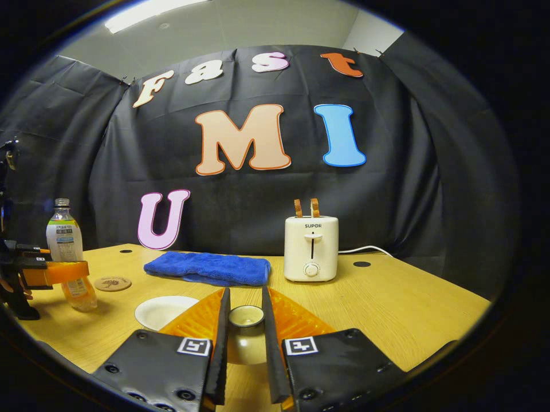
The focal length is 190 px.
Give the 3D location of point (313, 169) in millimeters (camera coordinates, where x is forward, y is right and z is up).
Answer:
(645, 142, 148)

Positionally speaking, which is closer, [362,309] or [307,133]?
[362,309]

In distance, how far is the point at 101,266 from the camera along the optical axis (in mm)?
349

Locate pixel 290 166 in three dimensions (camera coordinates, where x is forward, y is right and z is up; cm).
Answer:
(65.3, 6.0, 16.4)

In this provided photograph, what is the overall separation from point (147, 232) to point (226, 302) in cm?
81.1

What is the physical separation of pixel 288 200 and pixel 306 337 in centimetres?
61.1

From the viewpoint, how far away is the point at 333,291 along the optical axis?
343 mm

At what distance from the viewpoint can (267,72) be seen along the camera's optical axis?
653 mm

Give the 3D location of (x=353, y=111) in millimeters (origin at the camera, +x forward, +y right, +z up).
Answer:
(606, 334, 430)

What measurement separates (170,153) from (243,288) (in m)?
0.726

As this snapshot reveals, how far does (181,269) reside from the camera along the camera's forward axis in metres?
0.382

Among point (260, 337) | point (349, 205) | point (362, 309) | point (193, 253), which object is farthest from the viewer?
point (349, 205)

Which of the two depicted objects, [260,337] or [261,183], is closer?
[260,337]

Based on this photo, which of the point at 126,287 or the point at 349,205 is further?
the point at 349,205

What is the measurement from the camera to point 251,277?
0.380 m

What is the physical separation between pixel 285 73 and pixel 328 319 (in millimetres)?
983

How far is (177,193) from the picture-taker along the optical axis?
28.69 inches

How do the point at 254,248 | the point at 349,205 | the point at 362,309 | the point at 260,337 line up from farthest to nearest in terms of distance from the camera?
1. the point at 254,248
2. the point at 349,205
3. the point at 362,309
4. the point at 260,337

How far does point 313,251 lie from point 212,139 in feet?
1.940

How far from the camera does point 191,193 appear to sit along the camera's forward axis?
72.0cm

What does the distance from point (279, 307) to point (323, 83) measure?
88.6cm

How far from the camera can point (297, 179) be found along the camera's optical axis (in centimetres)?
65.4

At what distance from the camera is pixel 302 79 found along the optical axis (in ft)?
2.070
